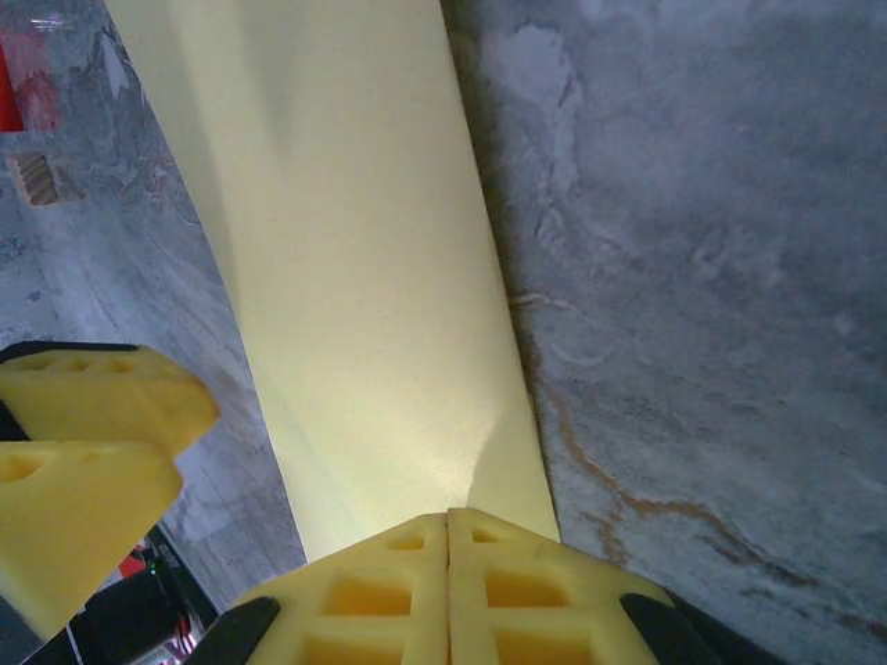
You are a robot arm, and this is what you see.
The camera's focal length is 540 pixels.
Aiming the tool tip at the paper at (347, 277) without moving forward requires 0.7 inches to the left and 1.6 inches up.
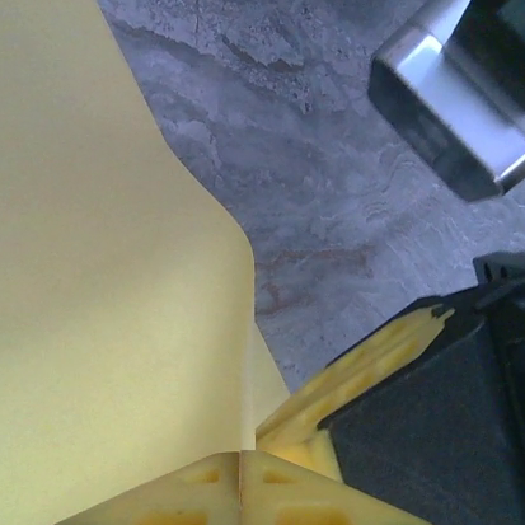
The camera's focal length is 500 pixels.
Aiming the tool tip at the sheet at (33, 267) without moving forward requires 1.9 inches to the left and 1.0 inches up.
